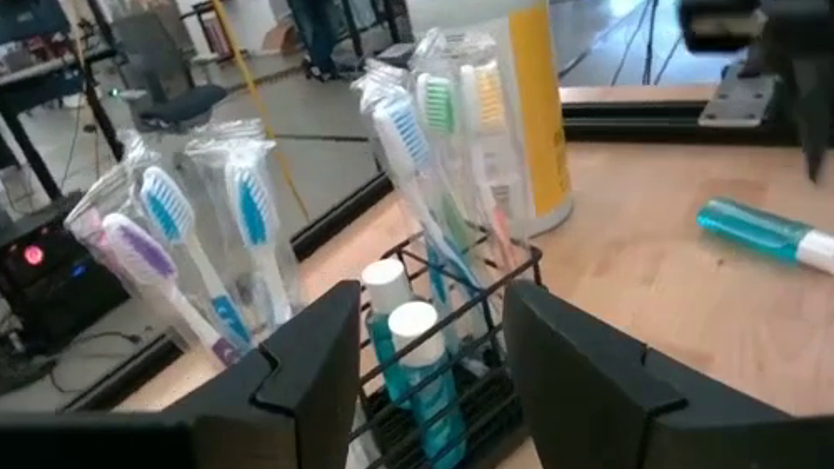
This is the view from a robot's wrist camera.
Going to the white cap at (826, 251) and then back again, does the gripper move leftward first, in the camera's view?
No
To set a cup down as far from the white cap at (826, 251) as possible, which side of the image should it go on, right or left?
Left
